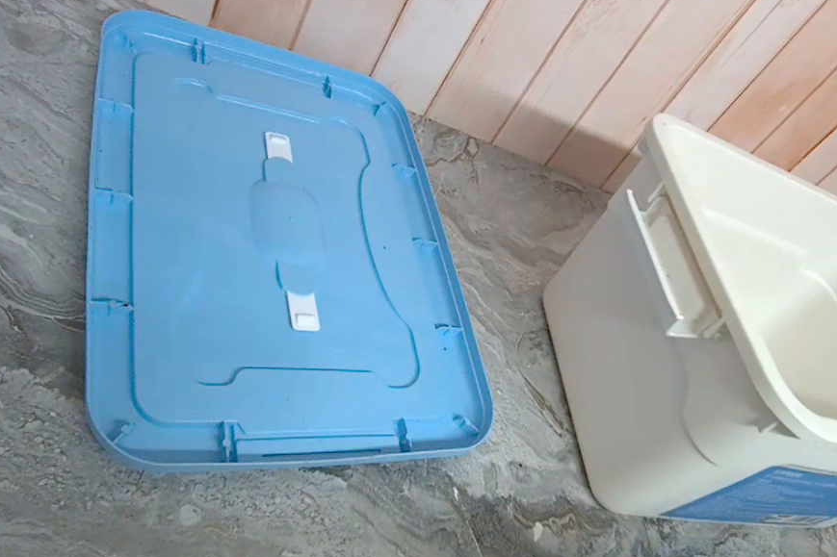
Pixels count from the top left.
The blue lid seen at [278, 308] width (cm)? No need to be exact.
Approx. 25cm

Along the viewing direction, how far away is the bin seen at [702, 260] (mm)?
Approx. 377mm

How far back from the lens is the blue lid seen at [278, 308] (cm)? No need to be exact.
Approx. 41cm

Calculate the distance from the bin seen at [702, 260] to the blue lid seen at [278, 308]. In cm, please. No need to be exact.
Approx. 26cm

